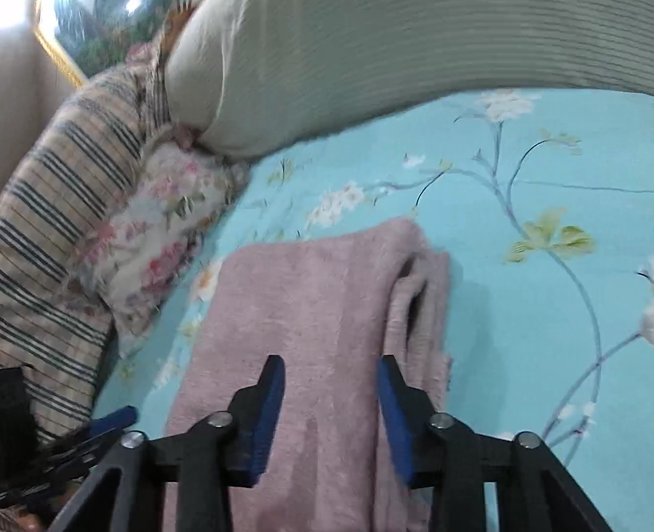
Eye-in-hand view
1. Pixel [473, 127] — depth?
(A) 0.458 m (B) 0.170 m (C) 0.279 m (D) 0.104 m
C
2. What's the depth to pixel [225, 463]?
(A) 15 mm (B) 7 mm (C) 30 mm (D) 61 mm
D
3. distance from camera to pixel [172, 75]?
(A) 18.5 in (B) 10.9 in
A
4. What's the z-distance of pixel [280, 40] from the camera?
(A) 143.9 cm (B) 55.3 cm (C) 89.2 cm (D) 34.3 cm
D
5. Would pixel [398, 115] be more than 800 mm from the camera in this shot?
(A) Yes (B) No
B
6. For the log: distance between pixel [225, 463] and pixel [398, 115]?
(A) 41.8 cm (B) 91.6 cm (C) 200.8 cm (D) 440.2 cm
A
